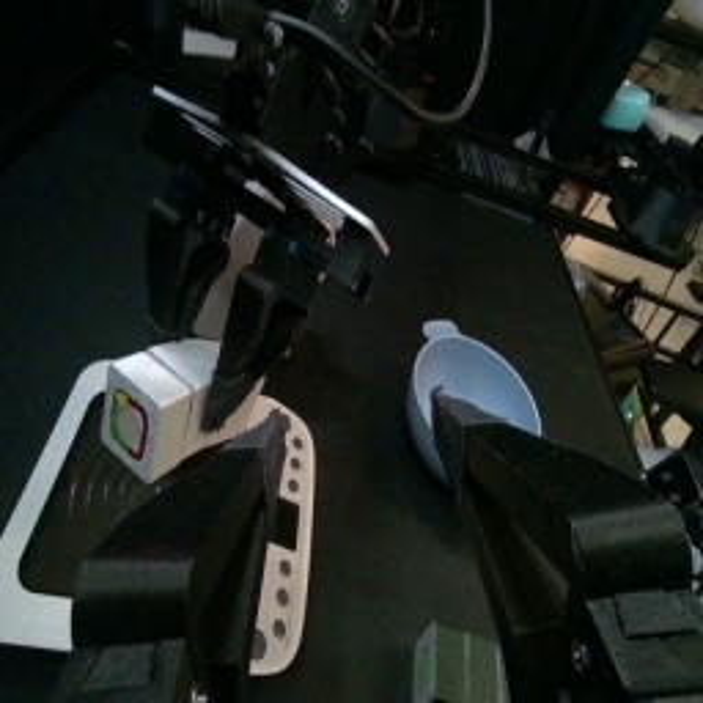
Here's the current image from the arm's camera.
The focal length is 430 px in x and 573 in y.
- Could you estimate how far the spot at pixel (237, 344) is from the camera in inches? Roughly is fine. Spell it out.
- eight inches
